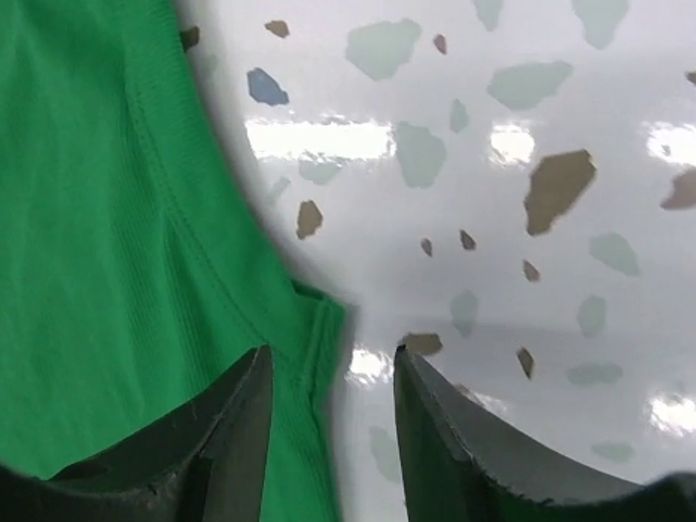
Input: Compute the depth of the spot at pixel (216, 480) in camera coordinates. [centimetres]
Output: ~7.9cm
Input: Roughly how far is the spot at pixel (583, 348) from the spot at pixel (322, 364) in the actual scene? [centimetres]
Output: ~7.8cm
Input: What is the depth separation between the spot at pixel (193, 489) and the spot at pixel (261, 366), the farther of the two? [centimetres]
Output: ~5.9cm
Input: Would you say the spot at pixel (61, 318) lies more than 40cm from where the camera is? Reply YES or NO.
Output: NO
